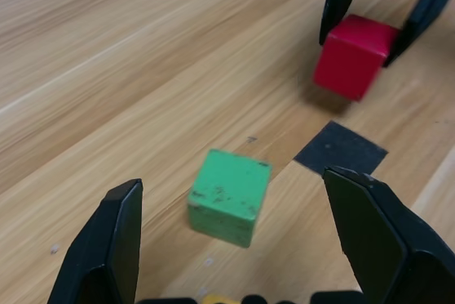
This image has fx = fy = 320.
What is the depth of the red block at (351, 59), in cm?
21.1
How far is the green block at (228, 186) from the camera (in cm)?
19.0
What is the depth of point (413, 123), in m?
0.247
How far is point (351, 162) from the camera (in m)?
0.228
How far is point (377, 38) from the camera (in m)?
0.208
